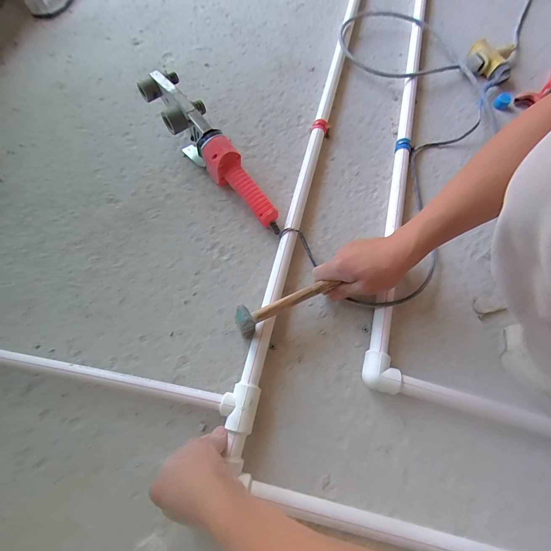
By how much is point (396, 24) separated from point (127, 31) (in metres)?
0.657

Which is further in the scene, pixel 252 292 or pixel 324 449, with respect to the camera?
pixel 252 292

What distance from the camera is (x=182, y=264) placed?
49.9cm

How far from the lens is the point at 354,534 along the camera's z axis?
35.2cm

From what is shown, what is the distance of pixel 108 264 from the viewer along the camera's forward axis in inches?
19.60

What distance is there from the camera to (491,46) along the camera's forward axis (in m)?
0.688

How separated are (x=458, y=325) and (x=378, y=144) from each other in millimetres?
377

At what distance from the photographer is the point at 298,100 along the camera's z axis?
2.089 ft

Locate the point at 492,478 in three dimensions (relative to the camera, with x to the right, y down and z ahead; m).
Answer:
(0.286, 0.267, 0.395)

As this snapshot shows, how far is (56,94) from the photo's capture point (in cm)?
65.2

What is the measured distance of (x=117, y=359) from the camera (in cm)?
44.1

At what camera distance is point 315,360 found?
0.451 meters

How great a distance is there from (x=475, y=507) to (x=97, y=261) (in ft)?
2.130

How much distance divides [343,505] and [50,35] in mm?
1098

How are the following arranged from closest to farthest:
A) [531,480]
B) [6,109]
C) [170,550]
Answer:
[170,550], [531,480], [6,109]

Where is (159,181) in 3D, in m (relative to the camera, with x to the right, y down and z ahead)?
(-0.219, -0.178, 0.564)

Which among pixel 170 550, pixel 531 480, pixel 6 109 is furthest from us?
pixel 6 109

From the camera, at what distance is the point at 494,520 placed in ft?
1.244

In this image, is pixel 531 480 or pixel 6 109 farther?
pixel 6 109

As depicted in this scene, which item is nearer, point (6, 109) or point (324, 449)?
point (324, 449)

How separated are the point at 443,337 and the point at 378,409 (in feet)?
0.518

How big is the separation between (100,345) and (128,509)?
21.6 cm

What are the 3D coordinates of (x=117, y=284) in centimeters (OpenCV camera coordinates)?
(-25.5, 1.5, 48.5)
